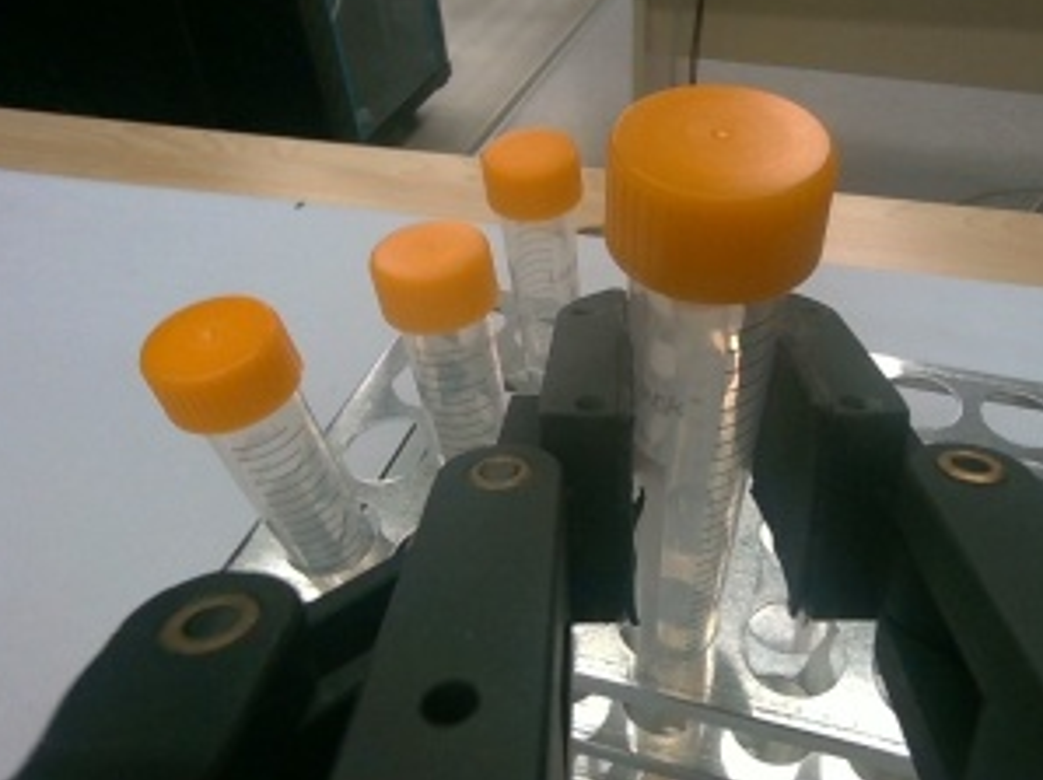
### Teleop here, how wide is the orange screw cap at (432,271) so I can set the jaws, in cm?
1.9 centimetres.

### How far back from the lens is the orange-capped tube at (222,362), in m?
0.112 metres.

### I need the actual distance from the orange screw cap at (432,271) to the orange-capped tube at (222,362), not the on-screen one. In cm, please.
3.5 centimetres.

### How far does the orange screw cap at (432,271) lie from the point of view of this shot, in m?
0.127 metres.

